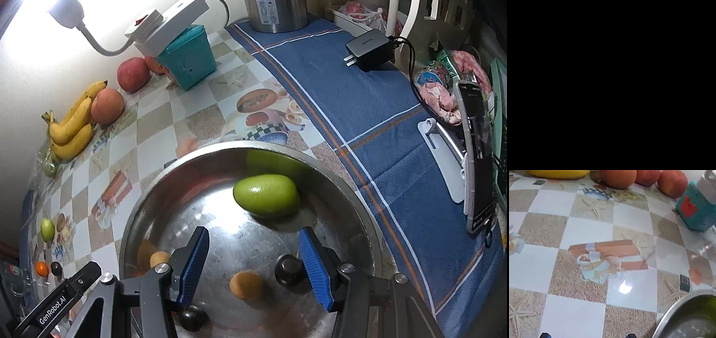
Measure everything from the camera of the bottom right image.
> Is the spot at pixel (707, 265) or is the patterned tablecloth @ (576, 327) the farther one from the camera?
The spot at pixel (707, 265)
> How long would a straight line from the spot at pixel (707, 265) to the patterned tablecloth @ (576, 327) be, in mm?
259 millimetres
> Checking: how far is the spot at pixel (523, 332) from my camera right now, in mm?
128 millimetres
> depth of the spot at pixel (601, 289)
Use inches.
7.0 inches
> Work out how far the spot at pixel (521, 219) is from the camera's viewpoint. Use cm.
20.8 centimetres
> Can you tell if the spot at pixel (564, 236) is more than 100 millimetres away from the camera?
Yes
